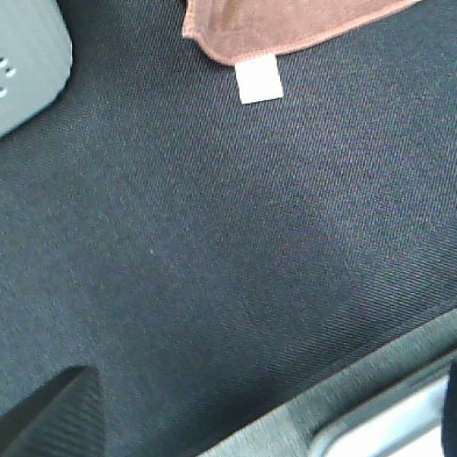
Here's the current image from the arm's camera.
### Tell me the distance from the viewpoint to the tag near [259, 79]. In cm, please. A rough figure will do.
36

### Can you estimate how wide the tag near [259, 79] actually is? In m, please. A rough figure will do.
0.03

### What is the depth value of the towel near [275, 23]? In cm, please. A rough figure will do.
36

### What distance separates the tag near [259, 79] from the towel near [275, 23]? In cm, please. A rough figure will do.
4

